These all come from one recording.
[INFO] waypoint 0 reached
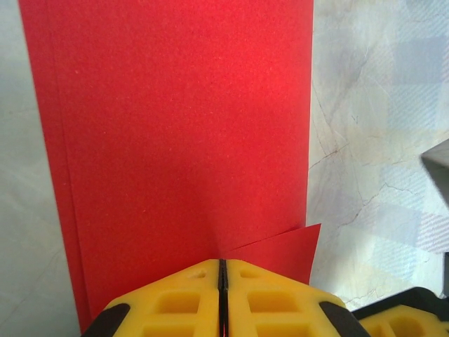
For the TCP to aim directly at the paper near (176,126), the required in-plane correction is 1cm to the left and 5cm up.
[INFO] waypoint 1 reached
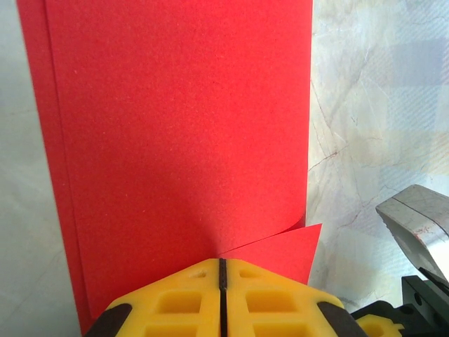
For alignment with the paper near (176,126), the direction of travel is left.
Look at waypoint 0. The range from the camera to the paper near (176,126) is 8cm.
